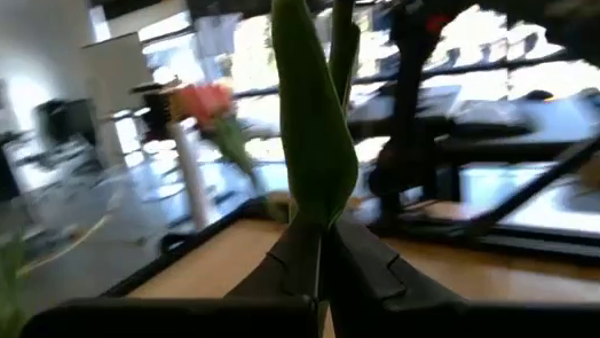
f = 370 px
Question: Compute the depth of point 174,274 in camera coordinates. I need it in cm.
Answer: 69.1 cm.

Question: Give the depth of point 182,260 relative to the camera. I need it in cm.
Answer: 73.4 cm.

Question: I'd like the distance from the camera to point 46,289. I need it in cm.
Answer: 235.4 cm.

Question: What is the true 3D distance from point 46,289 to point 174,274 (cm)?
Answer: 225.3 cm.

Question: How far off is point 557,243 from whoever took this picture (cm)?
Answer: 58.3 cm.

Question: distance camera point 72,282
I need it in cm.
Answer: 238.7 cm.

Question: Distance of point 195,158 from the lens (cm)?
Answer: 237.9 cm.

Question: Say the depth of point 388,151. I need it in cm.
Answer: 65.1 cm.

